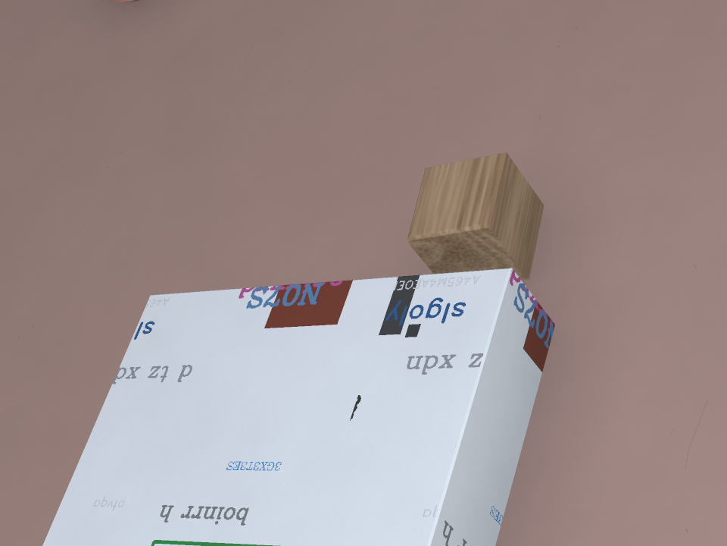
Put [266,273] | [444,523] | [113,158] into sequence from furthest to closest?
[113,158], [266,273], [444,523]

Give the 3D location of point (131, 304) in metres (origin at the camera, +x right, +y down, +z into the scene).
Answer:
(-0.111, 0.015, 0.743)

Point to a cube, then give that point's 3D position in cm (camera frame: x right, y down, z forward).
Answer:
(476,217), at (4.4, -2.1, 59.8)

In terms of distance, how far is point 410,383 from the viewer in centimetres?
56.2

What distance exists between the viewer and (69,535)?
0.61 m

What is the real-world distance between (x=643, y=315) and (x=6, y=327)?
353mm

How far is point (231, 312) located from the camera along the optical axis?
0.64m

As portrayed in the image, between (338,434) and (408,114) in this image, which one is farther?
(408,114)

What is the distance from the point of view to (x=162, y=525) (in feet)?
1.92

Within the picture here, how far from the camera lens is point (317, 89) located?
768 millimetres

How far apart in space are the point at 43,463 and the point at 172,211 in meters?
0.14

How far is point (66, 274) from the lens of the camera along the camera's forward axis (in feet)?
2.58

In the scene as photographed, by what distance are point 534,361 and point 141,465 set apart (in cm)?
15.9

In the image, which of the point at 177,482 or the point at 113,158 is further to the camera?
the point at 113,158

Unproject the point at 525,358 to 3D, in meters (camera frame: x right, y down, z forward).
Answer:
(0.060, 0.031, 0.575)

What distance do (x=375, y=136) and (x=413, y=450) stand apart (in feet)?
0.72

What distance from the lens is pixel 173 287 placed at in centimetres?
73.4

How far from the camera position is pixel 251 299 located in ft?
2.09
